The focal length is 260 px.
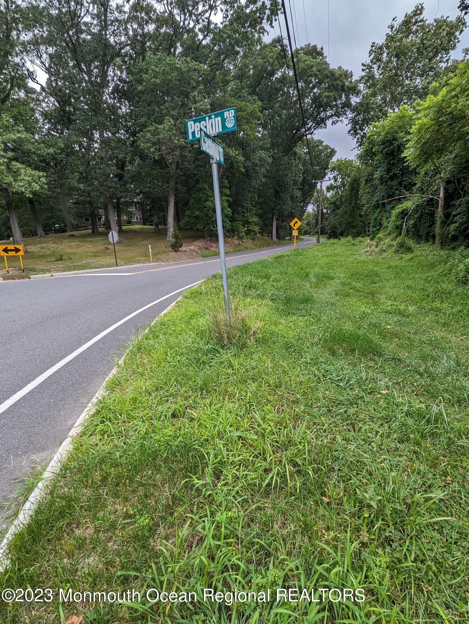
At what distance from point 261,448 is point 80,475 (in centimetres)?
129

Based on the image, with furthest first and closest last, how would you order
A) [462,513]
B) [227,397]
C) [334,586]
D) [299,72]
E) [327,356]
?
[299,72] → [327,356] → [227,397] → [462,513] → [334,586]

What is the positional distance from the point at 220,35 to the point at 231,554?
88.4 ft

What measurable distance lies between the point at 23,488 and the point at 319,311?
14.7ft

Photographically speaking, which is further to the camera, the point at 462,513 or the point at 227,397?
the point at 227,397

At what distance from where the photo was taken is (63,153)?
2066 centimetres

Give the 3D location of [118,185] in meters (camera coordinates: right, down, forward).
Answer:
(-9.78, -10.66, 22.11)

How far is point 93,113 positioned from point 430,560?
2780 centimetres

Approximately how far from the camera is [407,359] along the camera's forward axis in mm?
3125

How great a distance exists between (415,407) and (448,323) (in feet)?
8.84

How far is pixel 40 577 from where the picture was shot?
1289mm

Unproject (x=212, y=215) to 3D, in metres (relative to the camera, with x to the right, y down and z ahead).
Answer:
(-2.03, -8.76, 23.72)

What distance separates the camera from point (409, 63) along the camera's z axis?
759 inches

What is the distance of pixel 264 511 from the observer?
1.56 metres

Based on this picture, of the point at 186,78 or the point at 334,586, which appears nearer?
the point at 334,586

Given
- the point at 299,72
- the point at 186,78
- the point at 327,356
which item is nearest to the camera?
the point at 327,356

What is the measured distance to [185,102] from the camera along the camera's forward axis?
18.5m

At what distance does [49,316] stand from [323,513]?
5.99 metres

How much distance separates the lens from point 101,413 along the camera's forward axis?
96.2 inches

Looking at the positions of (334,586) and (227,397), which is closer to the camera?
(334,586)

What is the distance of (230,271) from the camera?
9.22 m

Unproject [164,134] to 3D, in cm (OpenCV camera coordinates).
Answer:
(-470, -1192, 1756)

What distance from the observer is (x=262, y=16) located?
61.2 ft
